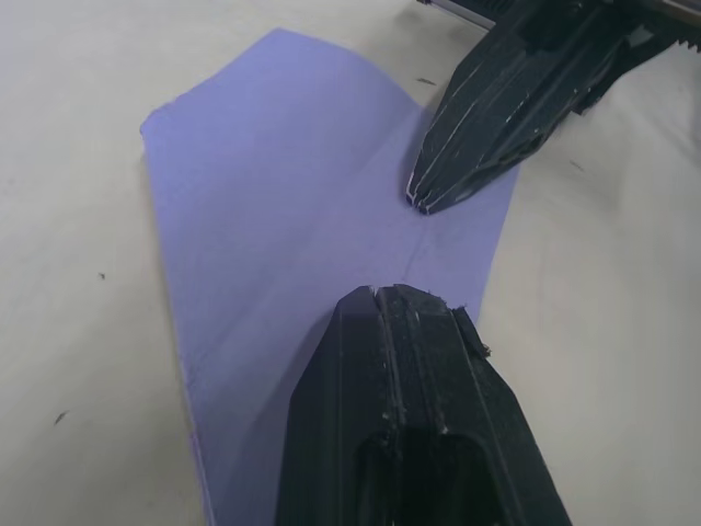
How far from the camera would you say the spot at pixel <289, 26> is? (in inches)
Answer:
approximately 6.5in
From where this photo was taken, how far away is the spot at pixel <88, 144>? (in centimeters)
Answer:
approximately 11.3cm
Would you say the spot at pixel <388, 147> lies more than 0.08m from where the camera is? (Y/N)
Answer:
Y
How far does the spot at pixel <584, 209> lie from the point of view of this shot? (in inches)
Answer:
approximately 5.5in
